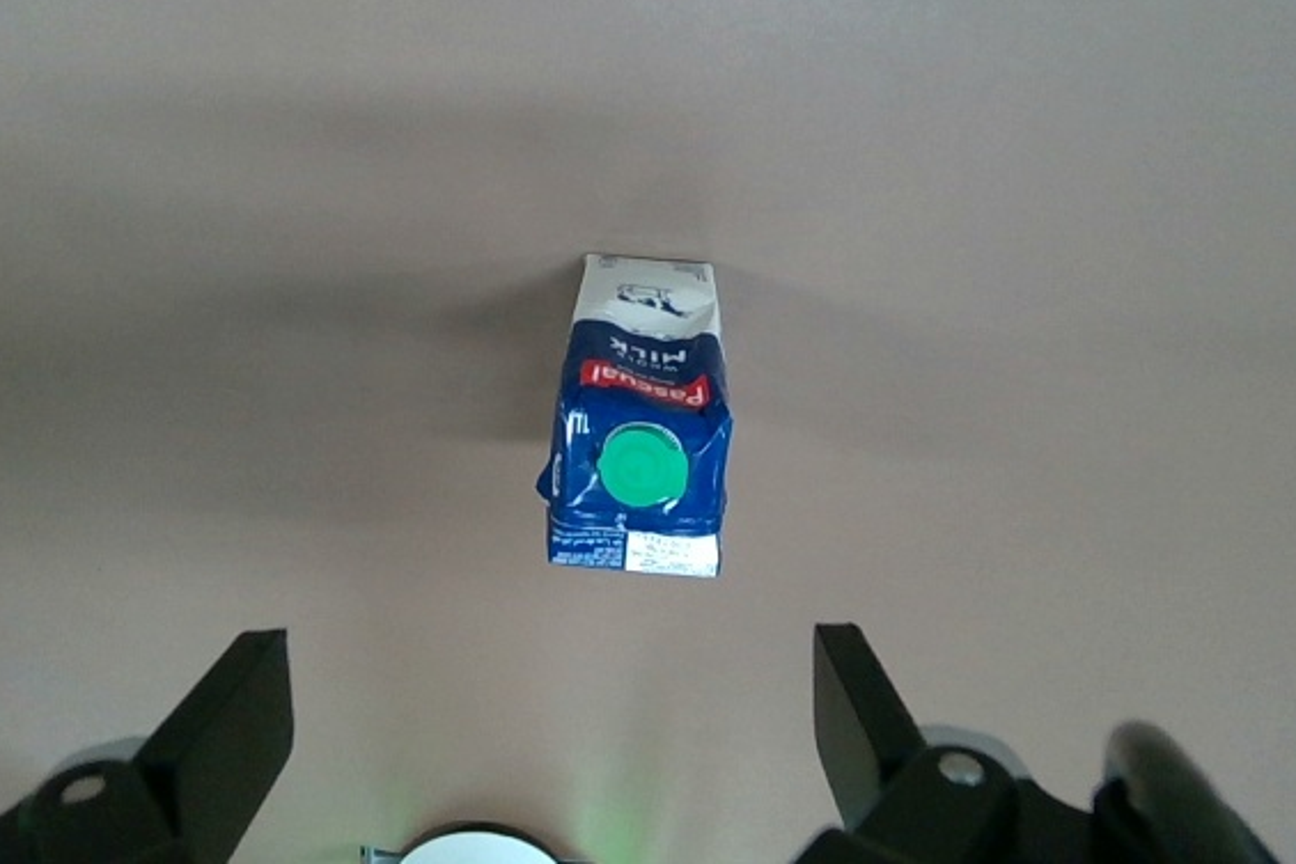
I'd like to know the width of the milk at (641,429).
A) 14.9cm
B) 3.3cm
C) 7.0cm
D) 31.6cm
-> C
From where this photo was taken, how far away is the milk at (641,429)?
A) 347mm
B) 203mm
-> A
